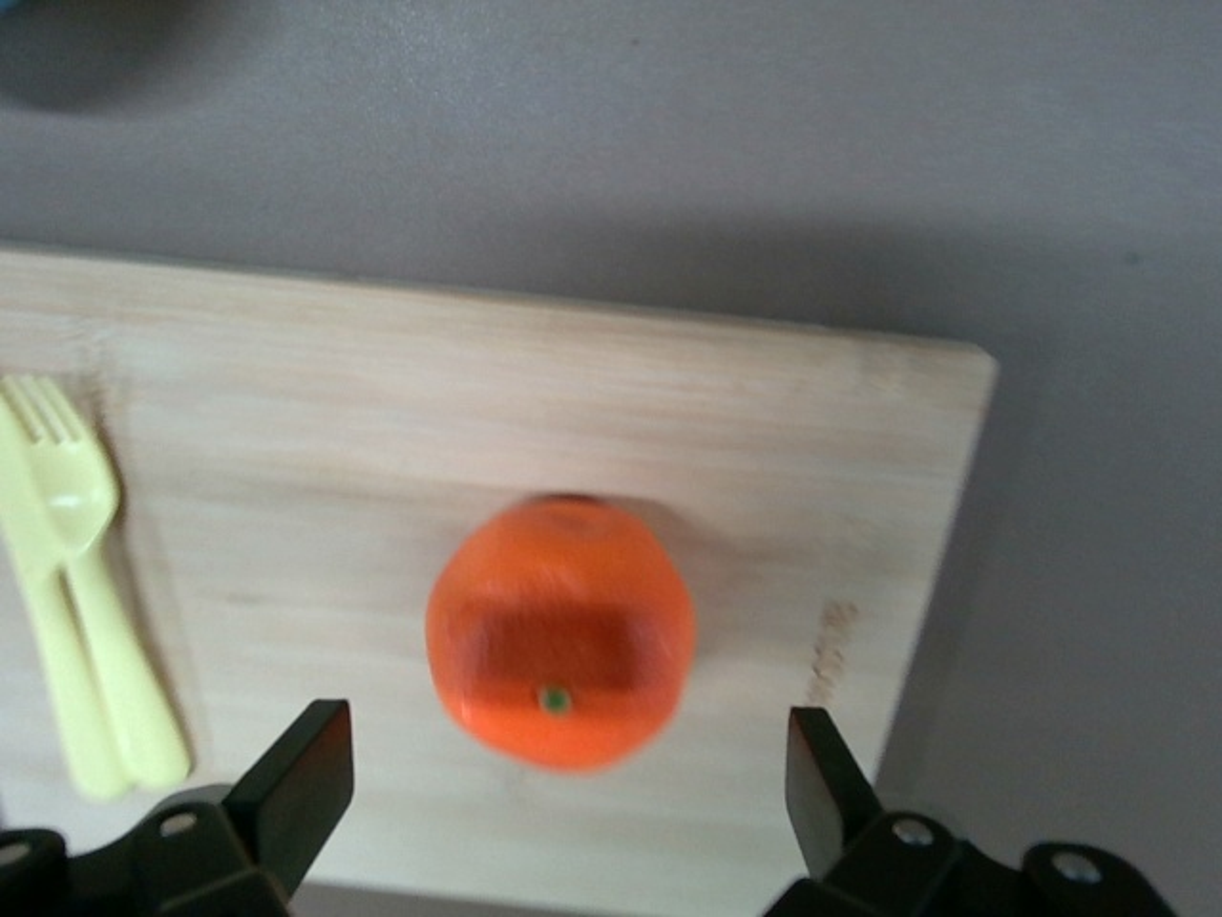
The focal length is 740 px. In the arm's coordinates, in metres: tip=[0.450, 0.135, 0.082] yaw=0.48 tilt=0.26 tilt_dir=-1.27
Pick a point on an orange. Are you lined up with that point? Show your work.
Orange: pixel (562, 621)
Spot straight below the gripper: (580, 678)
Error right in the picture ~ -0.004 m
Error up in the picture ~ 0.014 m
Picture right, in the arm's axes = (cos(yaw), sin(yaw)) = (cos(0.48), sin(0.48)) = (0.887, 0.462)
Picture up, in the arm's axes = (-sin(yaw), cos(yaw)) = (-0.462, 0.887)
Move = error right * picture right + error up * picture up = -0.004 * (0.887, 0.462) + 0.014 * (-0.462, 0.887) = (-0.010, 0.011) m
Target = tip + move = (0.450, 0.135) + (-0.010, 0.011) = (0.440, 0.146) m
Distance to move = sqrt((-0.010)**2 + 0.011**2) = 0.015 m
Lined up (within 0.02 m)? 0.015 < 0.02, so yes
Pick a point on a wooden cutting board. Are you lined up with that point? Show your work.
Wooden cutting board: pixel (312, 434)
Spot straight below the gripper: (580, 678)
Error right in the picture ~ -0.085 m
Error up in the picture ~ 0.050 m
Picture right, in the arm's axes = (cos(yaw), sin(yaw)) = (cos(0.48), sin(0.48)) = (0.887, 0.462)
Picture up, in the arm's axes = (-sin(yaw), cos(yaw)) = (-0.462, 0.887)
Move = error right * picture right + error up * picture up = -0.085 * (0.887, 0.462) + 0.050 * (-0.462, 0.887) = (-0.098, 0.005) m
Target = tip + move = (0.450, 0.135) + (-0.098, 0.005) = (0.352, 0.140) m
Distance to move = sqrt((-0.098)**2 + 0.005**2) = 0.098 m
Lined up (within 0.02 m)? 0.098 >= 0.02, so no
